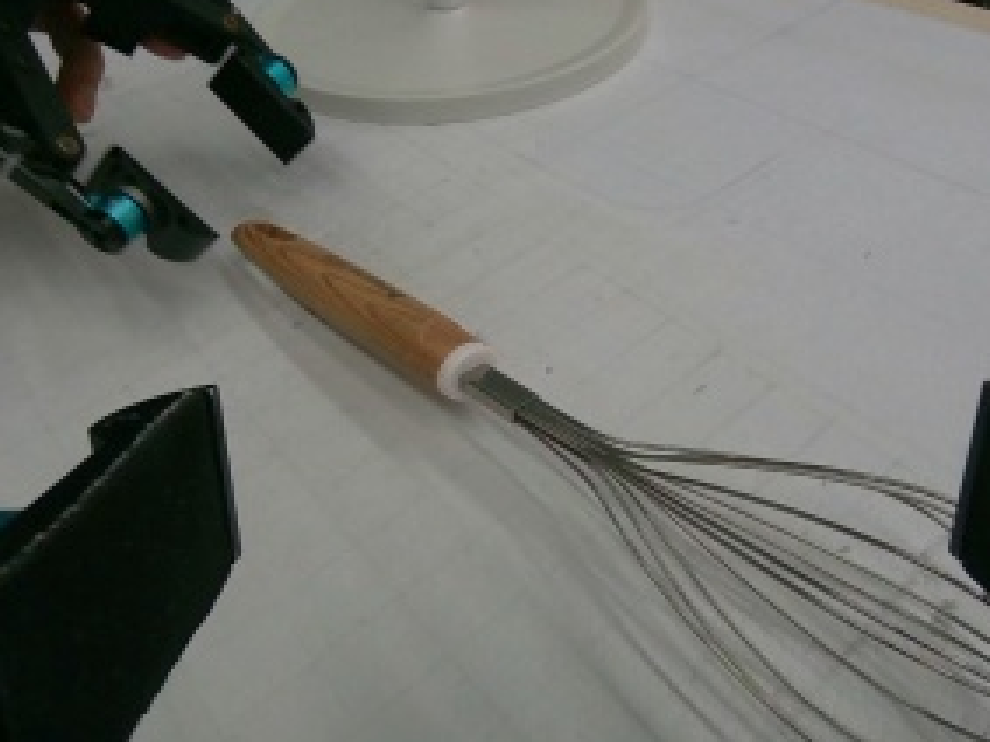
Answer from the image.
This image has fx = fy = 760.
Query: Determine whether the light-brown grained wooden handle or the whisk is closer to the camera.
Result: The whisk
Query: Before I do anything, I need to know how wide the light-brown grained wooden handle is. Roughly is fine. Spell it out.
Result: Nineteen millimetres
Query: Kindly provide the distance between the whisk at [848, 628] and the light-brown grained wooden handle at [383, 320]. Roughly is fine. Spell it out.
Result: One hundred forty millimetres
